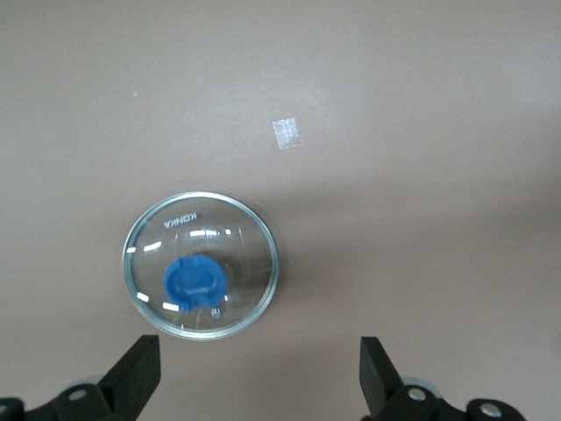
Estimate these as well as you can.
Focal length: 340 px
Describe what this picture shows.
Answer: A round, clear lid with a blue knob lies on a plain greyish-beige surface near a small piece of clear tape, with two black gripper fingers at the bottom edge.
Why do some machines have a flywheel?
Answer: A flywheel stores energy as it spins, which helps keep the machine running at a steady speed.
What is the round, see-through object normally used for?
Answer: Covering a pot or pan
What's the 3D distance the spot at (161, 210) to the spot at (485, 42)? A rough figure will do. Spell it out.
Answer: Thirty-eight centimetres
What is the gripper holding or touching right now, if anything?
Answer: Nothing
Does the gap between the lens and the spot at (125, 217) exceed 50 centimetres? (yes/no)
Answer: No
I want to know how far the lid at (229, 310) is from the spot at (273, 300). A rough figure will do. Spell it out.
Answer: Five centimetres
